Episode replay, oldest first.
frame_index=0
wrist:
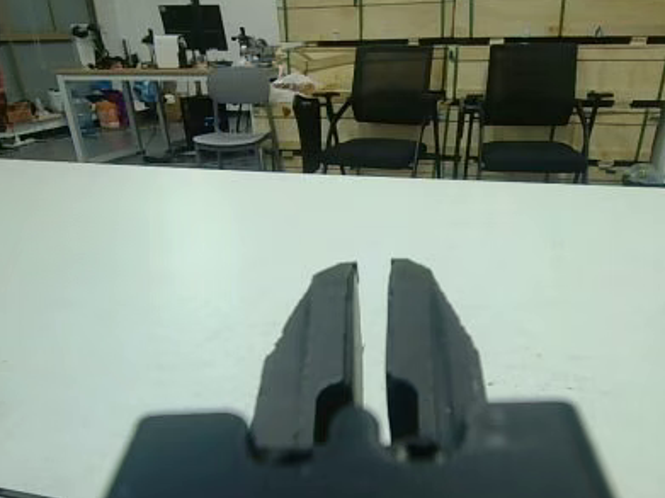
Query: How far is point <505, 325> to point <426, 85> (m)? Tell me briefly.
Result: 2.50 metres or so.
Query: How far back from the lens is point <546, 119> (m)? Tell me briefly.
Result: 2.44 metres or so.
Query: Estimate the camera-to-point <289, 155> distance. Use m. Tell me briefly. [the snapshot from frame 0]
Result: 3.00 metres or so.
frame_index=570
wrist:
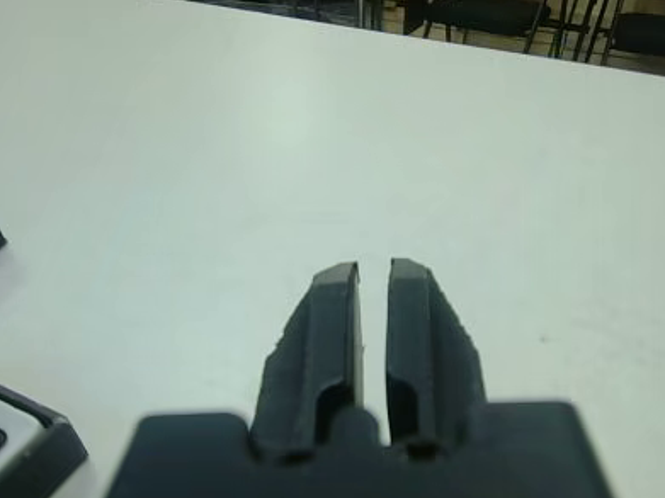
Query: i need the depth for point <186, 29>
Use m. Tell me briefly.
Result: Roughly 0.59 metres from the viewpoint.
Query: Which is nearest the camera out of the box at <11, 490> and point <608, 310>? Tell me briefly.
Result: The box at <11, 490> is nearer.
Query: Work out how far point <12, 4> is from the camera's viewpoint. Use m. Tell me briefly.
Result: About 0.68 metres.
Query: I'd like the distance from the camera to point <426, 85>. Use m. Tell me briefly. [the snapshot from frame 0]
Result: It's roughly 2.61 metres from the lens.
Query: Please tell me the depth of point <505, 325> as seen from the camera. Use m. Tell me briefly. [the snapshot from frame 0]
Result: It's about 0.30 metres away.
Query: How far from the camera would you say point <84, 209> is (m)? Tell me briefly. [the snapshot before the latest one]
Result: Looks like 0.56 metres.
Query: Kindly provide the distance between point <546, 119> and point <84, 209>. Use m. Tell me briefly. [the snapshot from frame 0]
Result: Roughly 2.36 metres in a straight line.
